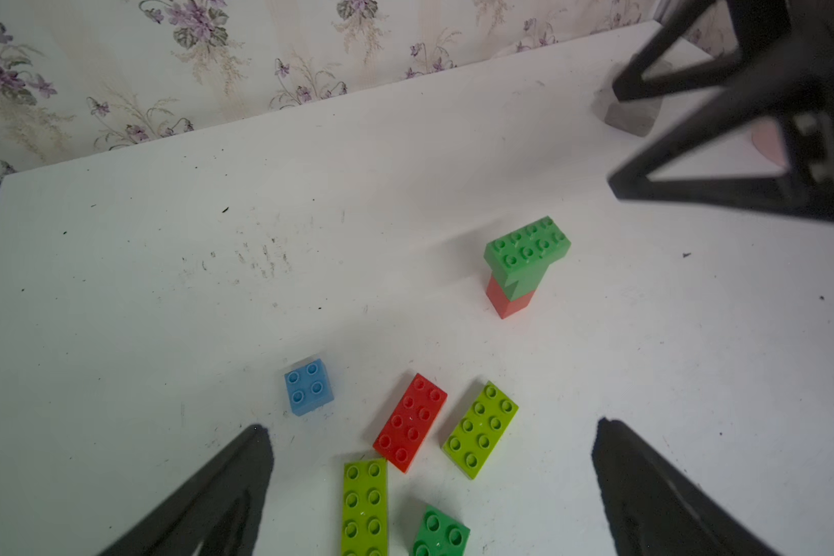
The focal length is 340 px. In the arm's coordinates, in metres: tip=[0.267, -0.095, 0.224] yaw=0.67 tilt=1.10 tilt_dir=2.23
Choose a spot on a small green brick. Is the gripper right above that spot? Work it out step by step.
Small green brick: at (483, 423)
Spot straight below the gripper: (432, 489)
Offset right in the image ≈ 0.042 m
Offset up in the image ≈ 0.041 m
Image right, in the arm's axes = (cos(yaw), sin(yaw)) = (cos(0.67), sin(0.67)) = (0.784, 0.621)
Image up, in the arm's axes = (-sin(yaw), cos(yaw)) = (-0.621, 0.784)
Move = offset right × image right + offset up × image up = 0.042 × (0.784, 0.621) + 0.041 × (-0.621, 0.784) = (0.007, 0.058) m
Target = tip + move = (0.267, -0.095) + (0.007, 0.058) = (0.274, -0.037) m
Distance to move = √(0.007² + 0.058²) = 0.058 m
Lined up (within 0.02 m)? 0.058 ≥ 0.02, so no
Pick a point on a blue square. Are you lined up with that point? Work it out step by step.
Blue square: at (307, 383)
Spot straight below the gripper: (432, 489)
Offset right in the image ≈ -0.106 m
Offset up in the image ≈ 0.069 m
Image right, in the arm's axes = (cos(yaw), sin(yaw)) = (cos(0.67), sin(0.67)) = (0.784, 0.621)
Image up, in the arm's axes = (-sin(yaw), cos(yaw)) = (-0.621, 0.784)
Move = offset right × image right + offset up × image up = -0.106 × (0.784, 0.621) + 0.069 × (-0.621, 0.784) = (-0.126, -0.012) m
Target = tip + move = (0.267, -0.095) + (-0.126, -0.012) = (0.141, -0.107) m
Distance to move = √((-0.126)² + (-0.012)²) = 0.127 m
Lined up (within 0.02 m)? 0.127 ≥ 0.02, so no
